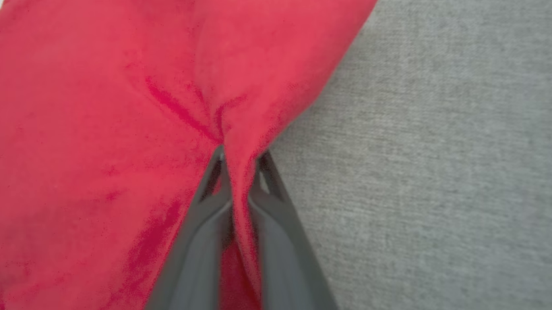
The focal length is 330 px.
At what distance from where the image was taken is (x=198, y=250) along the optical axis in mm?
69

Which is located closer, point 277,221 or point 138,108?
point 277,221

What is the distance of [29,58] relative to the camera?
0.14 m

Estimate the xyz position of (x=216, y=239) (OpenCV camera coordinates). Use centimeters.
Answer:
(-1.3, 1.9, 7.4)

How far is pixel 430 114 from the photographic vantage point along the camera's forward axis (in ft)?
0.42

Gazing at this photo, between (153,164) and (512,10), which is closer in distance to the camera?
(153,164)

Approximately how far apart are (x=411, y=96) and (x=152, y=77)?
0.10 m

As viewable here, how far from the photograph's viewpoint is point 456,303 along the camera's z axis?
106 millimetres

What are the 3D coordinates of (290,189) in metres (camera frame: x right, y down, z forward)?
(0.005, 0.013, 0.122)

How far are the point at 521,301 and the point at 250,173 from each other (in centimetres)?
8.6

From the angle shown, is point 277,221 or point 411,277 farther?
point 411,277

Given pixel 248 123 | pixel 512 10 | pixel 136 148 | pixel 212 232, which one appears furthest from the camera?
pixel 512 10

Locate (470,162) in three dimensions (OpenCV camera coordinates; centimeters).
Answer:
(6.5, 0.2, 12.0)

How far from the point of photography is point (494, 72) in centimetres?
13.2

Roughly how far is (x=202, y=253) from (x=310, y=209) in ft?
0.19

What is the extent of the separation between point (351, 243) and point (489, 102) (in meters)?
0.07

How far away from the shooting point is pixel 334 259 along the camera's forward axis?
11.3 centimetres

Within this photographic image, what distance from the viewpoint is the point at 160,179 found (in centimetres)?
11.6

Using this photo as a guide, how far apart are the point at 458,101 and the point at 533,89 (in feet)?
0.09

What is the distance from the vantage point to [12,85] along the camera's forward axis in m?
0.14

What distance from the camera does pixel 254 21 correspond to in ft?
0.38

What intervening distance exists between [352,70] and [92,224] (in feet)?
0.39

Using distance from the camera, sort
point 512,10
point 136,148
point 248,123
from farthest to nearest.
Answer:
point 512,10
point 136,148
point 248,123
